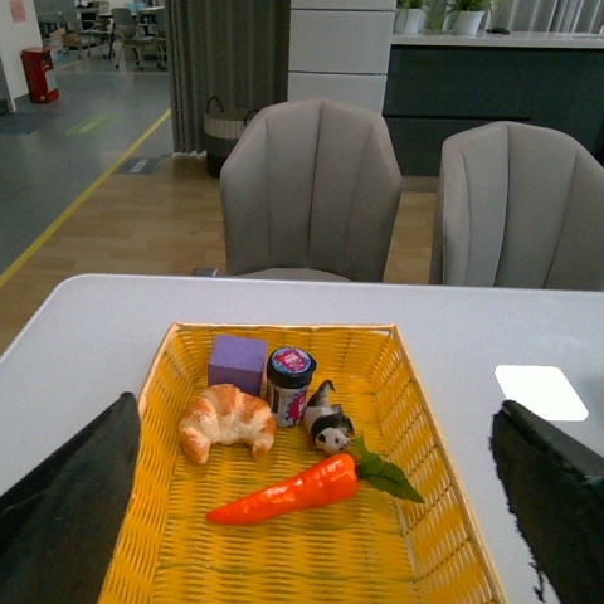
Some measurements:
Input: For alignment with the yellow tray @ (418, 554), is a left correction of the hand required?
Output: No.
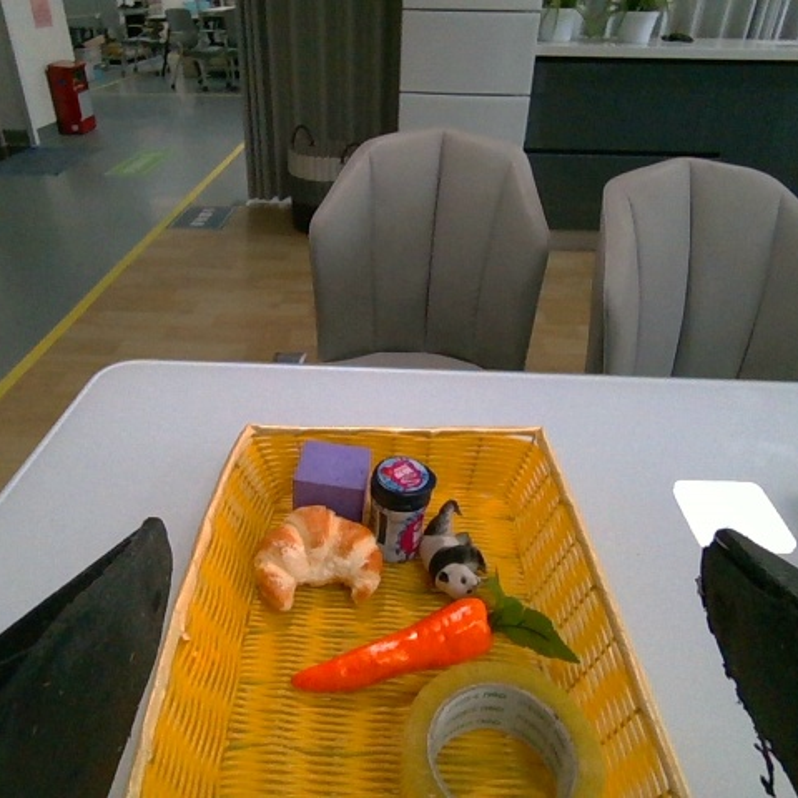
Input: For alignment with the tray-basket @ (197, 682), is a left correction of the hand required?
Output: Yes.
